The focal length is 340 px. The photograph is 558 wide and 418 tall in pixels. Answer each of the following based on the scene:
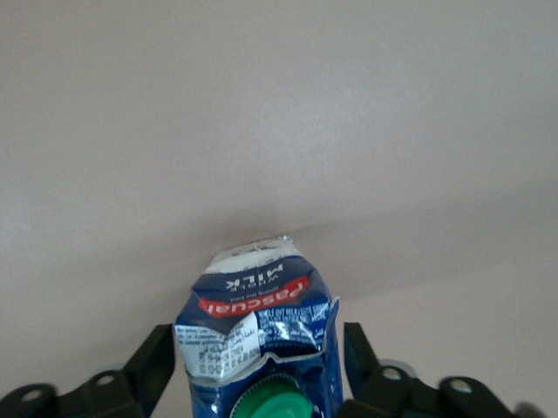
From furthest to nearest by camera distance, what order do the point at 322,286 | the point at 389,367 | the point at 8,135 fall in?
the point at 8,135 → the point at 322,286 → the point at 389,367

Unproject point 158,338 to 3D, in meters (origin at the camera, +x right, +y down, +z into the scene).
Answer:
(-0.050, 0.052, 0.137)

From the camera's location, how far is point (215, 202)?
31.2 cm

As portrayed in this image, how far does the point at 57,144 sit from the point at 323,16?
0.873 ft

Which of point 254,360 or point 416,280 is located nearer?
point 254,360

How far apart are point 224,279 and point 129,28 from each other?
25.0cm

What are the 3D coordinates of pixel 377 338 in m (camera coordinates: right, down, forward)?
(0.094, 0.126, 0.329)

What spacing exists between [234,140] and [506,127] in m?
0.253

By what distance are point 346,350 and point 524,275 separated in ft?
0.902

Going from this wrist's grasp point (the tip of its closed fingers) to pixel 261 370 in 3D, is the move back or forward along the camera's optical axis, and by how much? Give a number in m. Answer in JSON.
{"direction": "back", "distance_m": 0.034}

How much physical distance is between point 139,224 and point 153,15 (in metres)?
0.187

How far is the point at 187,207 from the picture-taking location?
312 millimetres

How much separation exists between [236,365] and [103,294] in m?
0.243

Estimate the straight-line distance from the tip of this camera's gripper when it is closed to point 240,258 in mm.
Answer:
74

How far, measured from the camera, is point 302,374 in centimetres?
13.4

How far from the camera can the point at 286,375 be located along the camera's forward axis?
0.132 metres

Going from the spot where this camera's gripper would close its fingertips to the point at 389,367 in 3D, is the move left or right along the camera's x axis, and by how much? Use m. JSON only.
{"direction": "right", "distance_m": 0.047}

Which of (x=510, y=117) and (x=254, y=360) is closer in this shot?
(x=254, y=360)

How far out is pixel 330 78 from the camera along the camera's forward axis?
11.93 inches

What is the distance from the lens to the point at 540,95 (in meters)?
0.308

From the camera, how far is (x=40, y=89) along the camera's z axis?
0.979 ft

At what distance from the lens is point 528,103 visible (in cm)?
30.9

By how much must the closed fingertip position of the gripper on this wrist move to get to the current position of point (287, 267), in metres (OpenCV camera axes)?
(0.014, -0.029, 0.019)

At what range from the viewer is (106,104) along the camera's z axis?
0.301 m

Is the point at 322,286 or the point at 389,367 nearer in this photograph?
the point at 389,367

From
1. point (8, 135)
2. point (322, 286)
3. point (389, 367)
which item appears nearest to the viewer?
point (389, 367)

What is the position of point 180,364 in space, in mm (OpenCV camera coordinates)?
(-98, 150, 327)
